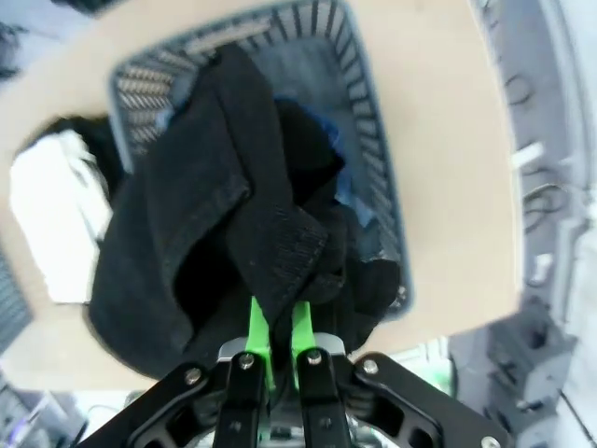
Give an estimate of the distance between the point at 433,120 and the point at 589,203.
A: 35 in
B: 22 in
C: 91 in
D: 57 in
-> D
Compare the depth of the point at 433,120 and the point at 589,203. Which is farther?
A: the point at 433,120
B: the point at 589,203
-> B
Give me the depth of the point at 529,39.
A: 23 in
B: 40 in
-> B
